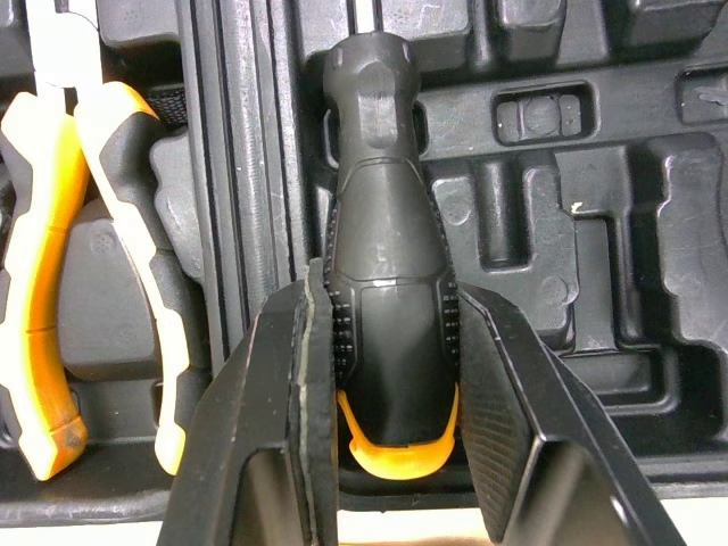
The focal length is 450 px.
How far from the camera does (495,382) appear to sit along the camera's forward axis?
2.56 inches

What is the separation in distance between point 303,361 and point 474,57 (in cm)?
8.7

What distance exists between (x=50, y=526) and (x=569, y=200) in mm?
158

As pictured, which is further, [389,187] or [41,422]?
[41,422]

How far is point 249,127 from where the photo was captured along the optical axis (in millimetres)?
105

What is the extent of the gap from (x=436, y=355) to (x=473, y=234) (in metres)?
0.039

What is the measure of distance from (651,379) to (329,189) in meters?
0.100

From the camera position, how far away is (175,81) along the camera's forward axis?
123 millimetres

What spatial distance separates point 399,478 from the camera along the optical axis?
3.28 inches

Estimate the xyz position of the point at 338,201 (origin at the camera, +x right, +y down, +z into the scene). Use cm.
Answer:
(-0.5, -1.4, 8.8)

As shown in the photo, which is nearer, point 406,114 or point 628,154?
point 406,114

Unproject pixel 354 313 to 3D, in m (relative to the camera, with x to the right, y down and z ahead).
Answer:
(-0.002, 0.007, 0.078)

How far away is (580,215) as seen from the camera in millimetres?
114

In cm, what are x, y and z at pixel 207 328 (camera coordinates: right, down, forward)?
(-4.0, 1.5, 11.6)

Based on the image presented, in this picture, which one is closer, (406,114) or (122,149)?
(406,114)

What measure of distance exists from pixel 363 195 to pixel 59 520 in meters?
0.113

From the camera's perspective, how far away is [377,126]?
87 mm

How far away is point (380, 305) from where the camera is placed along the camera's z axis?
0.077m

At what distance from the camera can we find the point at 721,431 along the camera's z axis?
10.7cm

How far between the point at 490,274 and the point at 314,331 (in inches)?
2.09

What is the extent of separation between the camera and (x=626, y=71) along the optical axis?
0.360 ft
